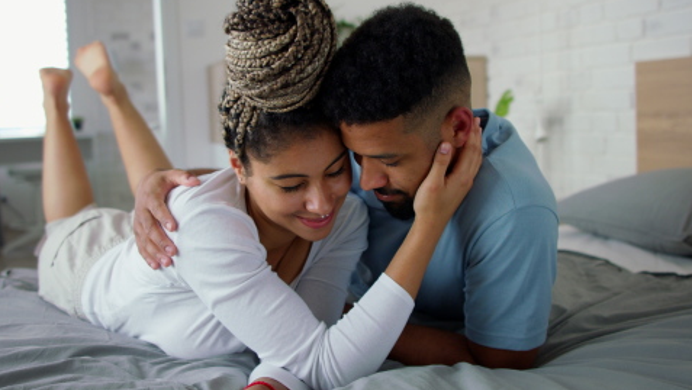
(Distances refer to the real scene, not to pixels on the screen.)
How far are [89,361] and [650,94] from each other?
2.33m

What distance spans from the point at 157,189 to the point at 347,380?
51 cm

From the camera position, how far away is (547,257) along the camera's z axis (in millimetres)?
1090

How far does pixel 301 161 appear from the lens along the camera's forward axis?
1060mm

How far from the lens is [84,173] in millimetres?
2064

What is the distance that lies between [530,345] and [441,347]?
0.16 metres

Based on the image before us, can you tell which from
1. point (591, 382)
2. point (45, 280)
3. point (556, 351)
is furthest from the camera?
point (45, 280)

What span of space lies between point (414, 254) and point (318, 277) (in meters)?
0.30

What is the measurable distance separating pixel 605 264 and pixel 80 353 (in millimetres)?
1340

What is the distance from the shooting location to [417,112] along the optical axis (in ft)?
3.46

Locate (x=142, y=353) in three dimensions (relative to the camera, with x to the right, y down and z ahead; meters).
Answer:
(-0.39, 0.30, 1.24)

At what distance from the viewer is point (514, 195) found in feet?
3.58

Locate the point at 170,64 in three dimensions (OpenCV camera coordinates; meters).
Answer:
(-1.08, -0.80, 3.95)

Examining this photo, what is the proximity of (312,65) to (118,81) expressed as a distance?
1.31 m

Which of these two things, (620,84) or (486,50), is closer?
(620,84)

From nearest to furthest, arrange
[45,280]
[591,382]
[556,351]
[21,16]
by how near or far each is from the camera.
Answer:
1. [591,382]
2. [556,351]
3. [45,280]
4. [21,16]

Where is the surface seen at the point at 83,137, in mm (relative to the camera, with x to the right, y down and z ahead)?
(-1617, -358, 3984)

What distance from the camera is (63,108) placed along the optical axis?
84.2 inches

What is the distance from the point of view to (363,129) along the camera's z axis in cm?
105

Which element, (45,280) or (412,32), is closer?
(412,32)

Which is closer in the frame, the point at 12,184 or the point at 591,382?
the point at 591,382

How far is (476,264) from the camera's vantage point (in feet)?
3.69

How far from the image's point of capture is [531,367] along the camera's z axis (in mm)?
1159
